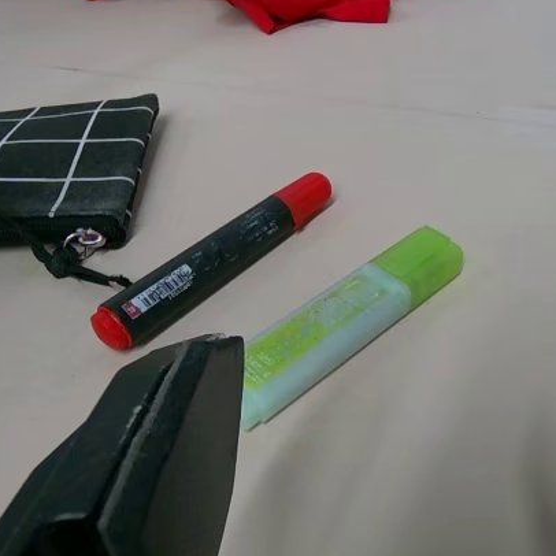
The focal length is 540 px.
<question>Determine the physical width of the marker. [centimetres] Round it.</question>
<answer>Roughly 2 cm.</answer>
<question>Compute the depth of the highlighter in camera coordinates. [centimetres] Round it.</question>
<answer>Roughly 18 cm.</answer>
